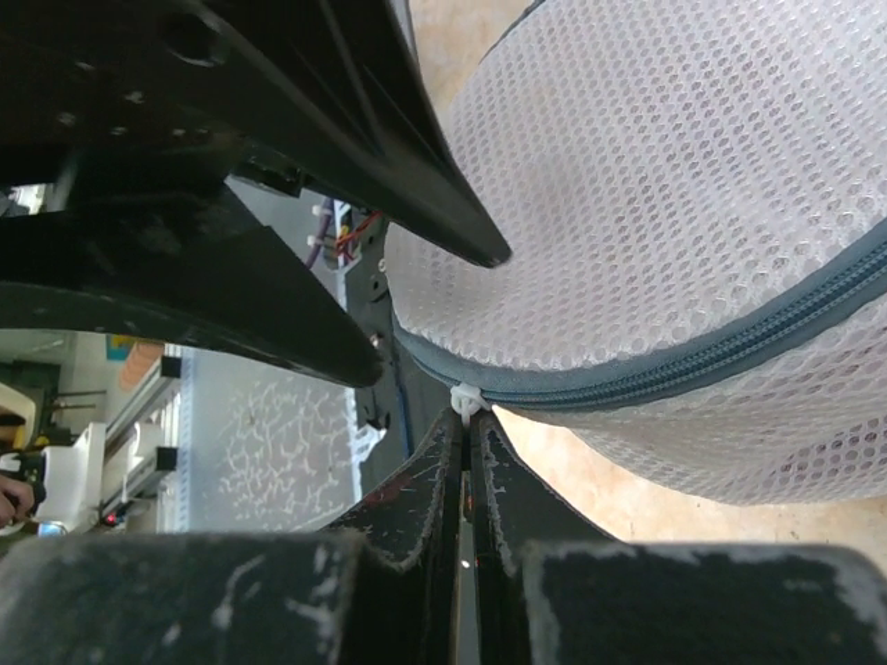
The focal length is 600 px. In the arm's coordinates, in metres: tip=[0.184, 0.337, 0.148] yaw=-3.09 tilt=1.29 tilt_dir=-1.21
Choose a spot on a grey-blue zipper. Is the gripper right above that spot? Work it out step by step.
Grey-blue zipper: at (786, 313)
Spot straight below the gripper: (718, 455)
Gap right in the picture ≈ 0.077 m
Gap up in the picture ≈ 0.010 m
Picture right, in the arm's axes = (cos(yaw), sin(yaw)) = (cos(-3.09), sin(-3.09)) = (-0.999, -0.052)
Picture up, in the arm's axes = (-sin(yaw), cos(yaw)) = (0.052, -0.999)
Move = gap right × picture right + gap up × picture up = 0.077 × (-0.999, -0.052) + 0.010 × (0.052, -0.999) = (-0.076, -0.014) m
New position = tip + move = (0.184, 0.337) + (-0.076, -0.014) = (0.108, 0.323) m
Length of the move = √((-0.076)² + (-0.014)²) = 0.077 m
Lined up (within 0.02 m)? 0.077 ≥ 0.02, so no
